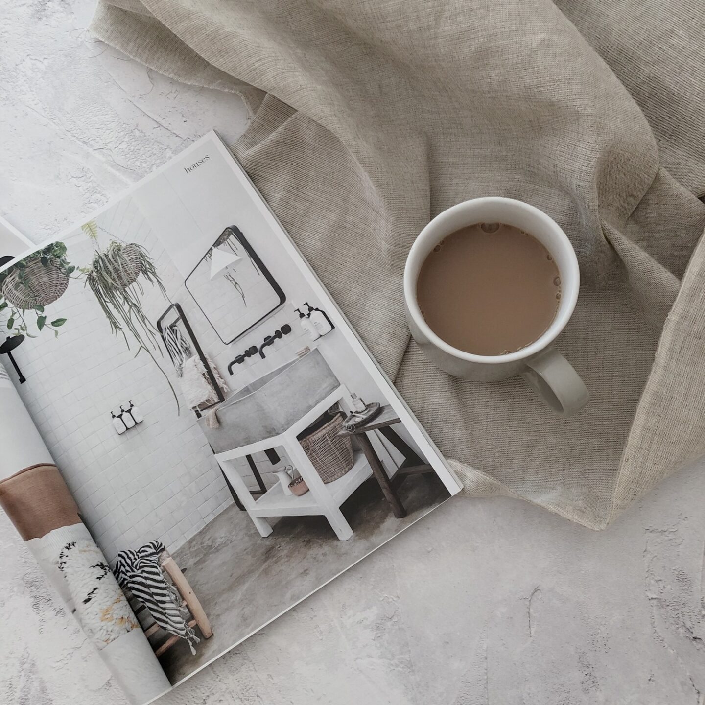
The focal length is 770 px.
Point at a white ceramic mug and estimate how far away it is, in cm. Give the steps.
Location: (531, 355)
Endpoints: (459, 203), (558, 412)
Size in the image = √((558 − 459)² + (412 − 203)²) = 231 px
True size ≈ 11.3 cm
Distance = focal length × true size ÷ size in the image = 770 × 11.3 ÷ 231 = 37.7 cm
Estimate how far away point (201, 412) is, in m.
0.433
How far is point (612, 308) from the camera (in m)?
0.420
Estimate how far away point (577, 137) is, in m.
0.382
